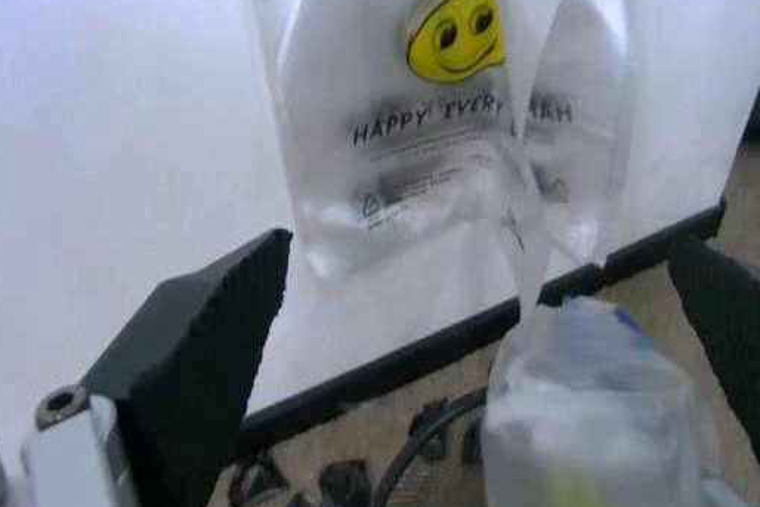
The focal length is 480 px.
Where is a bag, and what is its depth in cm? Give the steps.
Position in the image: (405, 6)
Endpoints: (269, 93), (618, 93)
Apparent size = 618 - 269 = 349 px
Actual size: about 28.5 cm
Distance from the camera = focal length * actual size / apparent size = 480 * 28.5 / 349 = 39.2 cm
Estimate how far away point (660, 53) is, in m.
0.561
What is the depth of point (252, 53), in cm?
36.7
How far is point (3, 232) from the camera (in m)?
0.353
